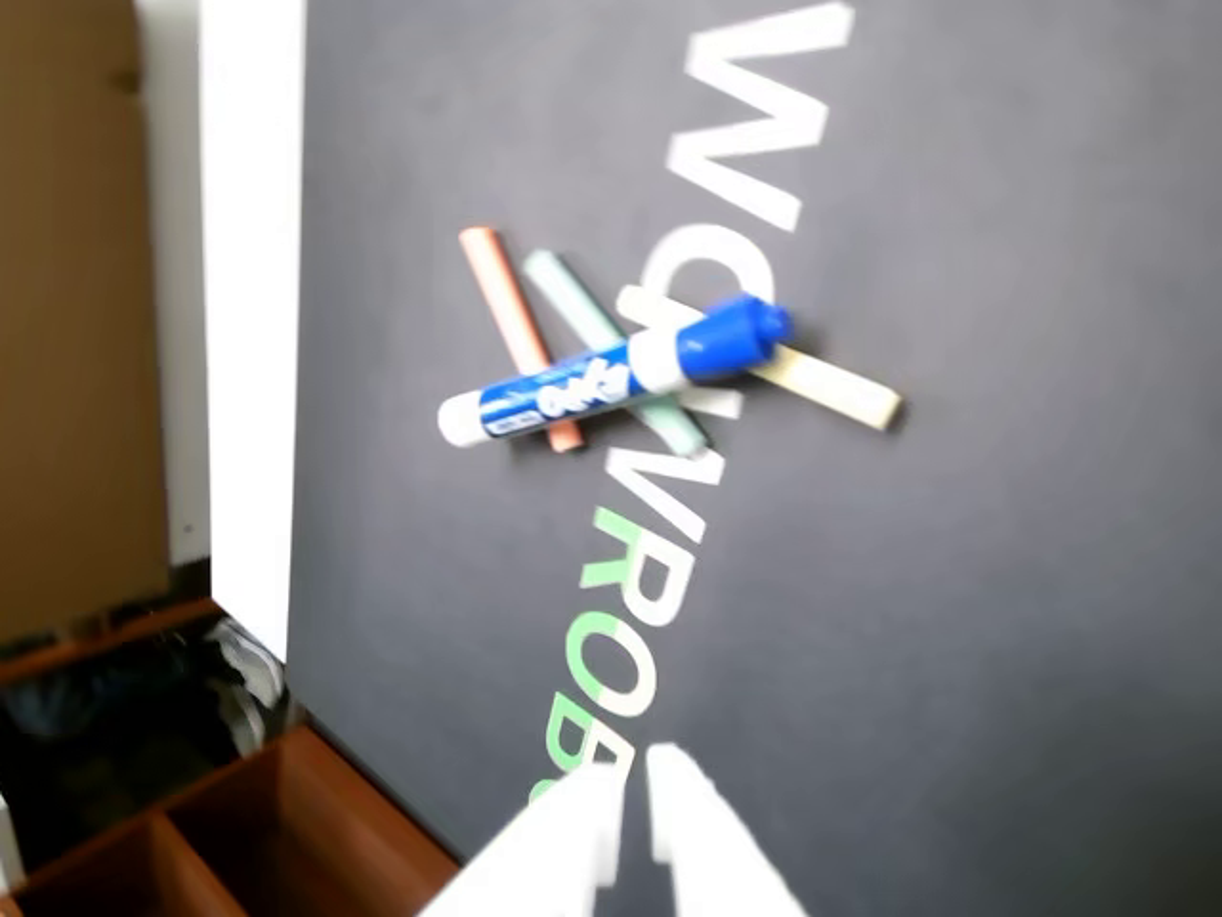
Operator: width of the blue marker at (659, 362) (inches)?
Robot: roughly 0.6 in
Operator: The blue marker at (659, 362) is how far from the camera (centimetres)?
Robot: Roughly 17.6 cm.
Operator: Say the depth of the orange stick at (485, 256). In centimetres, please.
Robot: The depth is 22.4 cm.
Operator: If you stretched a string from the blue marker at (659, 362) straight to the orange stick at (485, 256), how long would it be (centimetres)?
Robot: Somewhere around 8.5 cm.
